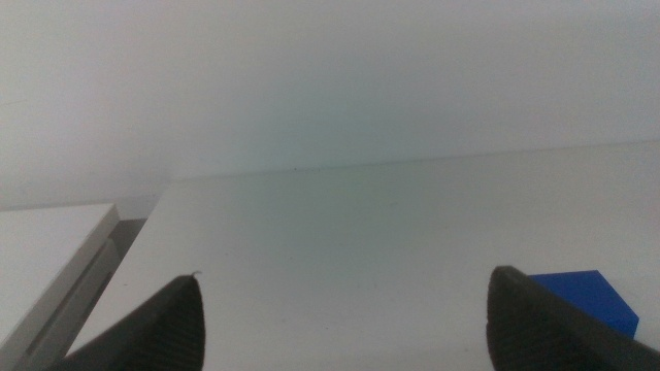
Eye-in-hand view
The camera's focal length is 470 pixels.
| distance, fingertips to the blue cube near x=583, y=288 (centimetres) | 26 |
